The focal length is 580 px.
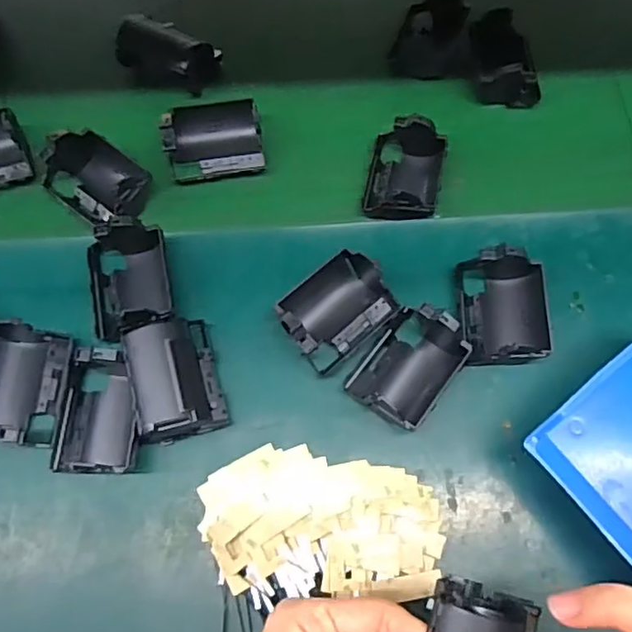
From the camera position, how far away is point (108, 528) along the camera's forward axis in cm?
35.0

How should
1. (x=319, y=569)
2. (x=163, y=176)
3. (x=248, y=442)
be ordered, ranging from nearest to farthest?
(x=319, y=569)
(x=248, y=442)
(x=163, y=176)

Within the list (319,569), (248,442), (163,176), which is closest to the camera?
(319,569)

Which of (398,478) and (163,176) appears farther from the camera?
(163,176)

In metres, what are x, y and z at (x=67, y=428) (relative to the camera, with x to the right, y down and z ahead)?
(-0.151, 0.068, 0.359)

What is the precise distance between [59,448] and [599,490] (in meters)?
0.329

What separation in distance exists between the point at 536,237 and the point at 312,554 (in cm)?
25.9

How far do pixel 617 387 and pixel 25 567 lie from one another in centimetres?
37.6

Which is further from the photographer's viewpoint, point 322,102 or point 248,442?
point 322,102

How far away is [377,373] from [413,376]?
23 mm

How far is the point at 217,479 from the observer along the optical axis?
35.2 centimetres

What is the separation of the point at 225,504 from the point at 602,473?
231 mm

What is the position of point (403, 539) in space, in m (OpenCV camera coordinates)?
(0.051, 0.131, 0.336)

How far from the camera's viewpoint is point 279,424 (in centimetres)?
36.6

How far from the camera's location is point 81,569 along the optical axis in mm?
342

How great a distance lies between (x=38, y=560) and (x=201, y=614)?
101 millimetres

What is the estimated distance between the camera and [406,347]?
375 millimetres

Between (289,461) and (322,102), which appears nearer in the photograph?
(289,461)

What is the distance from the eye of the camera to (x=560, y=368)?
1.227ft

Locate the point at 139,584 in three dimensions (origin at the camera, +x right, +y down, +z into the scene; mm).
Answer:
(-102, 156, 340)

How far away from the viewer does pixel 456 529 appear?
343 millimetres

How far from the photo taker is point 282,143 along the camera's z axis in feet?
1.477

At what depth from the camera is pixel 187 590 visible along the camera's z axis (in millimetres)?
334
